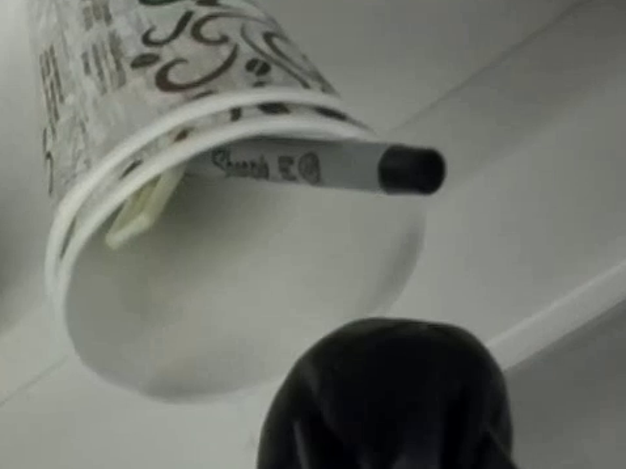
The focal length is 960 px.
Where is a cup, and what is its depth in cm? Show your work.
Location: (173, 68)
Endpoints: (50, 232), (309, 60)
Size in the image = √((309 - 50)² + (232 - 60)²) = 311 px
Real size ≈ 7.0 cm
Distance from the camera = focal length · real size / size in the image = 960 · 7.0 / 311 = 21.6 cm
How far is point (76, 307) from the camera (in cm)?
22.0
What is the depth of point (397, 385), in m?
0.153
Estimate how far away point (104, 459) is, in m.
0.446
